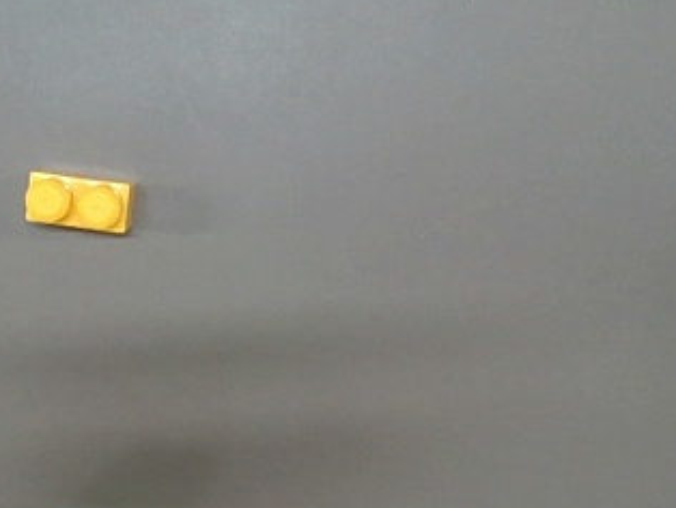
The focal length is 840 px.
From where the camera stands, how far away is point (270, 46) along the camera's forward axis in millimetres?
543

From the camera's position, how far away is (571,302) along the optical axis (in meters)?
0.595

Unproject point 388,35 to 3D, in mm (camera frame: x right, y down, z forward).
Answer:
(31, -140, 553)

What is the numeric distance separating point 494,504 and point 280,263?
233 mm

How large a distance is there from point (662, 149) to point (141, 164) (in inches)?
13.60

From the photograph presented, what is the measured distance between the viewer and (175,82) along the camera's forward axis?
537 millimetres

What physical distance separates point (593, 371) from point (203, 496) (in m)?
0.286

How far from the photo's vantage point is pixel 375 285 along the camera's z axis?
57.4cm

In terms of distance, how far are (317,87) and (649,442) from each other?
0.342 metres

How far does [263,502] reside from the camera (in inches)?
22.99

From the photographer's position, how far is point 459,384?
23.30 inches

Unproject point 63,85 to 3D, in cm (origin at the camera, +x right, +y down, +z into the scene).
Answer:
(-17.8, -11.0, 52.6)

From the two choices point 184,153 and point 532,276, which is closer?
point 184,153

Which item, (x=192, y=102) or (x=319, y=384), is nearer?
(x=192, y=102)

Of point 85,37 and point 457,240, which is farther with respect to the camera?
point 457,240

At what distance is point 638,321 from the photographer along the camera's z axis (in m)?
0.604

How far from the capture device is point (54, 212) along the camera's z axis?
500mm

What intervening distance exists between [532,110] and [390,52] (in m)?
0.102

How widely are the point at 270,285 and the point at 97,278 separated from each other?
0.116 m

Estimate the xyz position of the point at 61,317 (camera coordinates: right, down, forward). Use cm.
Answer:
(-18.8, 4.3, 54.6)

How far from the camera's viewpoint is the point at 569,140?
57.9 centimetres
